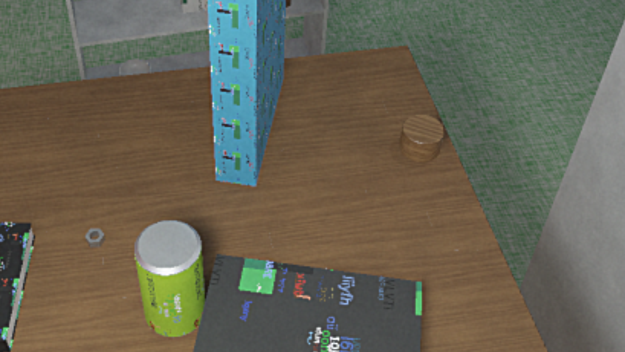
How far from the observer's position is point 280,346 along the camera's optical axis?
0.867m

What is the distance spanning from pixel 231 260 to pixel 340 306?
5.13 inches

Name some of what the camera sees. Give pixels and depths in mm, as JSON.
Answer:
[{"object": "can", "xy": [170, 277], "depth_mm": 811}, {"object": "book", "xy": [310, 342], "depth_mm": 872}]

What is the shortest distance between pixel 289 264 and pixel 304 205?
10.9 cm

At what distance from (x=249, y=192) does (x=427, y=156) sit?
0.231 m

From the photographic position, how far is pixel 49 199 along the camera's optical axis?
1.009 metres

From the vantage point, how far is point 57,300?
91.7cm

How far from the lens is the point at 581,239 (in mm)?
1557

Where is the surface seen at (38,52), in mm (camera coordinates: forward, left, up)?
(2421, 812, 364)

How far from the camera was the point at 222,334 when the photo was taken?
872 mm

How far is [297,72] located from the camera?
118.3 centimetres

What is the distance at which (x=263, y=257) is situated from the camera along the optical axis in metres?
0.970

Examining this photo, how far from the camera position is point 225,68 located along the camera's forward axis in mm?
899

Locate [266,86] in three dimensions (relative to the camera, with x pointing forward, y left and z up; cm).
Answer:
(100.2, 5.6, 10.8)
